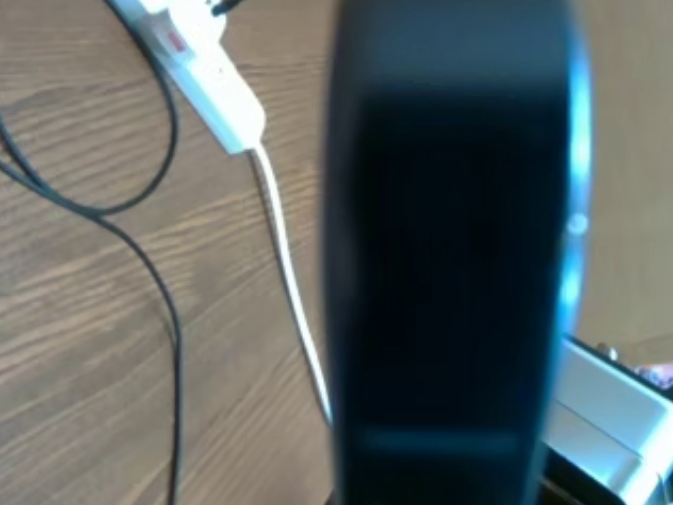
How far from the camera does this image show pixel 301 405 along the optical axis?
27.29 inches

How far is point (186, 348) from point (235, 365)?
6.2 centimetres

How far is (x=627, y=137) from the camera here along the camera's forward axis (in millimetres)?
927

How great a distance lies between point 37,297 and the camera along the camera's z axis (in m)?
0.467

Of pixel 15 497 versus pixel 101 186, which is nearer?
pixel 15 497

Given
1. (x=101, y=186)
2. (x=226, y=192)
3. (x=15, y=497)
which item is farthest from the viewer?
(x=226, y=192)

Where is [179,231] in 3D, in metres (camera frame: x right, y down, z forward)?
(-0.131, -0.018, 0.598)

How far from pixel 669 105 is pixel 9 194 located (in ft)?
2.623

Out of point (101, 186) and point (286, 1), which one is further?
point (286, 1)

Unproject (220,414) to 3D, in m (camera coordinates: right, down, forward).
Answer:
(-0.097, 0.138, 0.591)

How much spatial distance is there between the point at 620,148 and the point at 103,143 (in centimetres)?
69.4

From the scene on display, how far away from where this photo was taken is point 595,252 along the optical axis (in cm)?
99.1

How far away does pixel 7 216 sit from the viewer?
1.516 feet

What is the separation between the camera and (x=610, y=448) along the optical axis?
136 mm

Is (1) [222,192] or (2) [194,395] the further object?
(1) [222,192]

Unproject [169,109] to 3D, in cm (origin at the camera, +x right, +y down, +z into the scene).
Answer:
(-14.4, -12.4, 61.7)

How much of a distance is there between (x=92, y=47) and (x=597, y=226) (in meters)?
0.716

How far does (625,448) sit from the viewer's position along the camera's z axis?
13.6 centimetres

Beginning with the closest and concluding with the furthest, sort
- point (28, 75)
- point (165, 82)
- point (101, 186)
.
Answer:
point (28, 75), point (101, 186), point (165, 82)

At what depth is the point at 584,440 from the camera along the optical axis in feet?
0.456

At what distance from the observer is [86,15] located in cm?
55.8

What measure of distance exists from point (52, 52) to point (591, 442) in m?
0.498

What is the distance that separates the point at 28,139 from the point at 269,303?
274 millimetres
